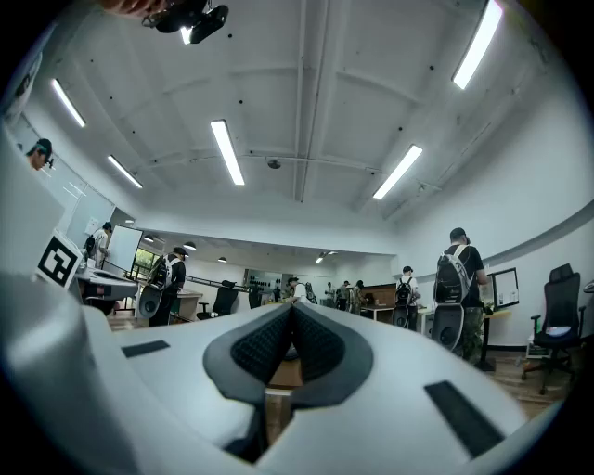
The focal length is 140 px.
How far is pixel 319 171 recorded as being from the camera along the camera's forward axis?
109.23 inches

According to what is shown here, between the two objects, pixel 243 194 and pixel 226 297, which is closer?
pixel 226 297

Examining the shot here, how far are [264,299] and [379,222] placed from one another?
3576 mm

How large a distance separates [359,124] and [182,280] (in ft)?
11.941

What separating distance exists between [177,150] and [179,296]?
126.35 inches

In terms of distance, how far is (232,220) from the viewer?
3.412 meters

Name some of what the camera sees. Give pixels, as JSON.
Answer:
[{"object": "backpack", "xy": [459, 284]}]

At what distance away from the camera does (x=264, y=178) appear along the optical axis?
10.643ft

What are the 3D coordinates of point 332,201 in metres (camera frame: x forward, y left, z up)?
(3.678, -1.035, 0.893)

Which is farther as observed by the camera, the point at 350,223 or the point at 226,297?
the point at 350,223

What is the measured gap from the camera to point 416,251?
8.767 ft

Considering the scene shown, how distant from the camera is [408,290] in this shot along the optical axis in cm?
201.3

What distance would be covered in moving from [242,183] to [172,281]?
194.5 centimetres

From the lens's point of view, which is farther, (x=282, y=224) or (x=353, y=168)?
(x=282, y=224)

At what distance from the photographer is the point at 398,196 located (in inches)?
109.88

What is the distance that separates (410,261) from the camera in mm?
2819

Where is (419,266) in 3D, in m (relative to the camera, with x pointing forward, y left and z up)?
(2.522, -2.854, -0.734)

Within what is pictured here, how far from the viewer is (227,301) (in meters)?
2.463
